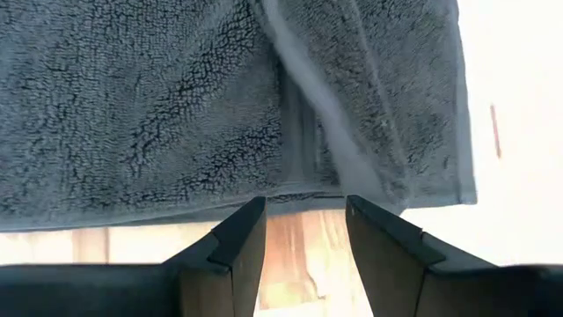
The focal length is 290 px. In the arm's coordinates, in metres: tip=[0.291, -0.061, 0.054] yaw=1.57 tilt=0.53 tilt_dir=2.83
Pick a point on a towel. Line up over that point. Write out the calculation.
Towel: at (188, 106)
Where the gripper would land: (285, 209)
Error right in the picture ≈ -0.054 m
Error up in the picture ≈ 0.054 m
Picture right, in the arm's axes = (cos(yaw), sin(yaw)) = (cos(1.57), sin(1.57)) = (0.001, 1.000)
Picture up, in the arm's axes = (-sin(yaw), cos(yaw)) = (-1.000, 0.001)
Move = error right × picture right + error up × picture up = -0.054 × (0.001, 1.000) + 0.054 × (-1.000, 0.001) = (-0.054, -0.054) m
New position = tip + move = (0.291, -0.061) + (-0.054, -0.054) = (0.237, -0.115) m
Length of the move = √((-0.054)² + (-0.054)²) = 0.076 m
Lined up to begin with (within 0.02 m)? 0.076 ≥ 0.02, so no
